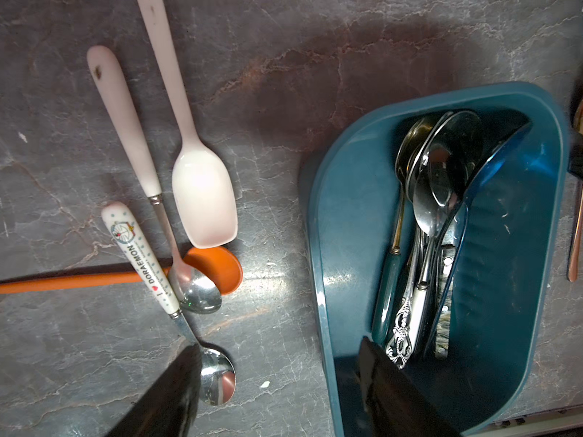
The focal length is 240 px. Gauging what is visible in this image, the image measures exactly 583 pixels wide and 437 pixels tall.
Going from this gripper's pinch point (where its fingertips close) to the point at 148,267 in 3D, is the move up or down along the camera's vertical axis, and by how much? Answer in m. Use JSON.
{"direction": "up", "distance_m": 0.020}

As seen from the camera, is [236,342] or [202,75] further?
[236,342]

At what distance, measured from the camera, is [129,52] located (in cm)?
14.0

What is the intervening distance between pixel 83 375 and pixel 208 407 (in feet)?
0.340

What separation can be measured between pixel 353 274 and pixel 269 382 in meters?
0.123

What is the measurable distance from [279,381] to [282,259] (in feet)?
0.385

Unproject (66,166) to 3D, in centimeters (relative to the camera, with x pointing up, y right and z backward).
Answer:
(3.0, -14.1, -14.8)

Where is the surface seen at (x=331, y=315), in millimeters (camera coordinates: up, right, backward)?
(-82, 35, -223)

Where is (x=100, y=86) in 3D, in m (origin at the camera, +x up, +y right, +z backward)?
(0.069, -0.107, -0.133)

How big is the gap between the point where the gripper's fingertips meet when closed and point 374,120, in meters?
0.106

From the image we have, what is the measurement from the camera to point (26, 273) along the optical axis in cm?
15.8

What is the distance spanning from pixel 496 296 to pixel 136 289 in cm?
28.2

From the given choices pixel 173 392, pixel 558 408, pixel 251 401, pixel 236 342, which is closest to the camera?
pixel 173 392

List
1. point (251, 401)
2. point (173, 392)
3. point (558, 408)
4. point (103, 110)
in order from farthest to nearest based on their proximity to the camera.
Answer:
point (558, 408)
point (251, 401)
point (103, 110)
point (173, 392)

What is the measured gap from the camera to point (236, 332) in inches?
8.14

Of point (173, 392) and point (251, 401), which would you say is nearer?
point (173, 392)

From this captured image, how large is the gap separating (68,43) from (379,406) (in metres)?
0.221

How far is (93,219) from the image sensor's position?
0.521 ft

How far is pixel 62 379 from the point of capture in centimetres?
18.2

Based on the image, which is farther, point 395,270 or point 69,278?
point 395,270

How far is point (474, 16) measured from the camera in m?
0.184

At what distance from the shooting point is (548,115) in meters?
0.141

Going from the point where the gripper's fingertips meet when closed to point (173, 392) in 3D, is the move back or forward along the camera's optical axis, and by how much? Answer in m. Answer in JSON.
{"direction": "back", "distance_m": 0.025}

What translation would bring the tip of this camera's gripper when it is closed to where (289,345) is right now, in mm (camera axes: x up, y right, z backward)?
(-57, 2, -128)

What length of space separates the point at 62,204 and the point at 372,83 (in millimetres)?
224

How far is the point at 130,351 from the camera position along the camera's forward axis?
0.189 m

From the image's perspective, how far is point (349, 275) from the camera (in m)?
0.216
